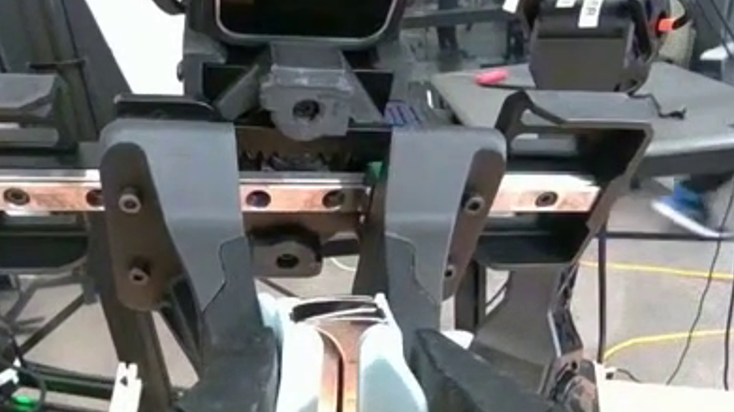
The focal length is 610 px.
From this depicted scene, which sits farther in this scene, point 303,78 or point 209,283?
point 303,78

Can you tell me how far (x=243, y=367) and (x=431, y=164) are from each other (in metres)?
0.069

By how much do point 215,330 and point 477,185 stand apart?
7.1cm

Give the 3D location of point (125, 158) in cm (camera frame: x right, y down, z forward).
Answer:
(-5.5, -1.1, 13.3)

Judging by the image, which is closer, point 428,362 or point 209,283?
point 428,362

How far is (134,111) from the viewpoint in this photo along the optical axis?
0.134 meters

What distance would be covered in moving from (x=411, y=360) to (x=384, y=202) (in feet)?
0.136

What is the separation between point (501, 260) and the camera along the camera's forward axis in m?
0.181

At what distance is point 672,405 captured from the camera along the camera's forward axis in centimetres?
58.8

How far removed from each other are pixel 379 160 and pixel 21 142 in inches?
3.63

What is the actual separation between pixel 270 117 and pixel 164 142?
0.099 feet

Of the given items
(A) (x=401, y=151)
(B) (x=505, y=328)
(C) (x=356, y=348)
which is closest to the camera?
(C) (x=356, y=348)

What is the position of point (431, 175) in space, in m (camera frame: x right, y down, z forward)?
(0.014, -0.006, 0.135)

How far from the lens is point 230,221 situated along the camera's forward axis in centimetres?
12.5

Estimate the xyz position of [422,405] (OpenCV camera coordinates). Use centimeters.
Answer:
(0.8, 3.0, 9.1)

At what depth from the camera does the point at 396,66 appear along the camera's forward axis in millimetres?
158

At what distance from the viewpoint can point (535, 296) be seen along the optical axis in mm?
476

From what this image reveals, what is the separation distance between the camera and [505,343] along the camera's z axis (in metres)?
0.469

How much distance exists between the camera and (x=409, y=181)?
13.3cm

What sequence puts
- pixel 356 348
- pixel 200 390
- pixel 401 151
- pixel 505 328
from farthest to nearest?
pixel 505 328, pixel 401 151, pixel 356 348, pixel 200 390

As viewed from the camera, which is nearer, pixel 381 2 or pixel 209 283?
pixel 209 283

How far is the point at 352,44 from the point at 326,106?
20 millimetres

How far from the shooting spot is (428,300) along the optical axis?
122mm
